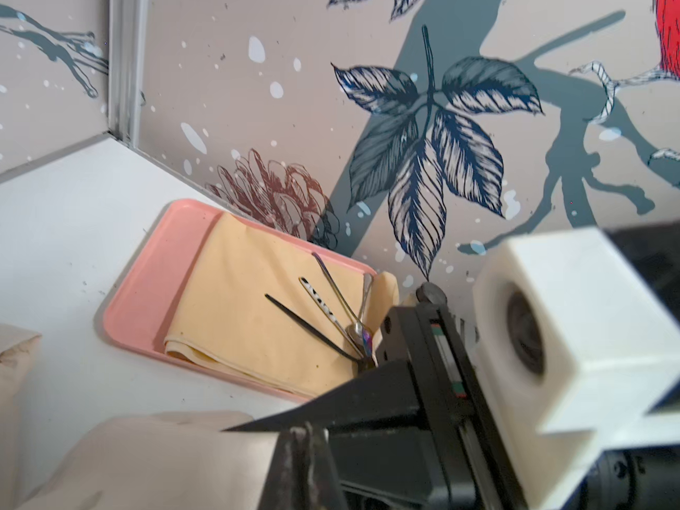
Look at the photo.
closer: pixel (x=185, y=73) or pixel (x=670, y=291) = Pixel (x=670, y=291)
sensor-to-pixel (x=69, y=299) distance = 15 inches
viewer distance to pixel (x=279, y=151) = 24 inches
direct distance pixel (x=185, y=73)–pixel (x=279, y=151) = 8 inches
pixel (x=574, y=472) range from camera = 4 inches
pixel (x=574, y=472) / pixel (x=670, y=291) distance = 2 inches
